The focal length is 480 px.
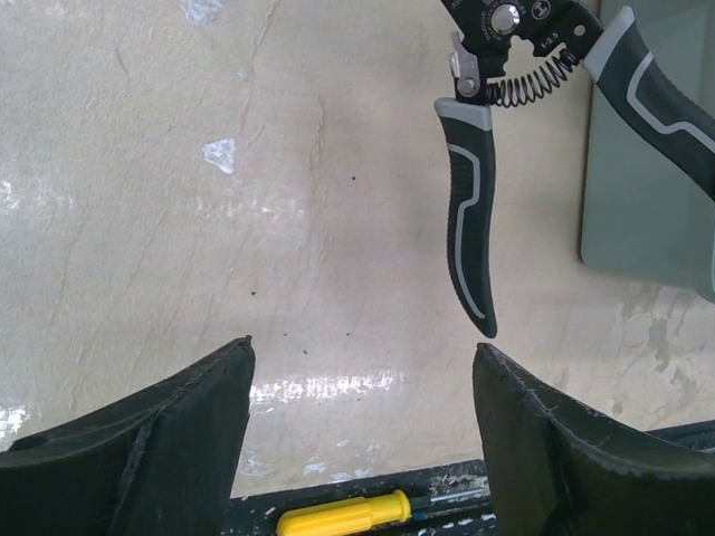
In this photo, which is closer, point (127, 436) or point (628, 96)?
point (127, 436)

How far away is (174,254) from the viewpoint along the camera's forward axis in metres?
0.238

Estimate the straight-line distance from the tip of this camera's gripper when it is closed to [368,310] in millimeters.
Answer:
133

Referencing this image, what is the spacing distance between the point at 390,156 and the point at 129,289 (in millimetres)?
155

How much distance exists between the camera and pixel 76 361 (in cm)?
22.5

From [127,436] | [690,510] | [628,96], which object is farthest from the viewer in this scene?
[628,96]

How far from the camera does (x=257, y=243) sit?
253mm

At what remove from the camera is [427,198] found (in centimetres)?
29.2

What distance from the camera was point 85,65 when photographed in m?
0.219

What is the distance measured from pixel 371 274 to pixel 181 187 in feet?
0.364

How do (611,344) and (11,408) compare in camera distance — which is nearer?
(11,408)

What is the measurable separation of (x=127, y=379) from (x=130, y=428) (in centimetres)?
16.8

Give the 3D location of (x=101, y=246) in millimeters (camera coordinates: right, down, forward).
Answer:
(-116, -10, 226)

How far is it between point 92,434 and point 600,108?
35.2 cm

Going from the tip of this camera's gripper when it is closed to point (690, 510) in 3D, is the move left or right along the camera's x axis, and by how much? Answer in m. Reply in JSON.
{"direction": "right", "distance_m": 0.031}

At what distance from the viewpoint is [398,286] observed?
28.8 centimetres

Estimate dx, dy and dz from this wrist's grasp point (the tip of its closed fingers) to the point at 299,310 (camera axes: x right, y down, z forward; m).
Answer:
(-0.033, -0.002, 0.117)

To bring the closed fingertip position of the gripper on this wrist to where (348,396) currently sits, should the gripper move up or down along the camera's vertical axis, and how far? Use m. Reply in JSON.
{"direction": "down", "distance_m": 0.049}

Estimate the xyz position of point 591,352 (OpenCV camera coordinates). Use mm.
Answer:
(182, 66, 359)

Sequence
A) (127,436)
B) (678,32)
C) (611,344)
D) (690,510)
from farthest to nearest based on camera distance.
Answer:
(611,344) > (678,32) > (127,436) > (690,510)

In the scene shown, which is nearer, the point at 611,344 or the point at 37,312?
the point at 37,312

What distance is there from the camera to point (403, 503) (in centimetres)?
29.6

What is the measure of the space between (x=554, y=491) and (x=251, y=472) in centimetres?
21.9

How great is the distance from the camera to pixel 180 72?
0.234m

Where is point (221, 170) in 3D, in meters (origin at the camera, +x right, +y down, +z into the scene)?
(-0.067, -0.049, 0.244)

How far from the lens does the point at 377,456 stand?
29.0 cm

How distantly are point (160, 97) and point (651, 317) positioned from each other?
1.294 feet
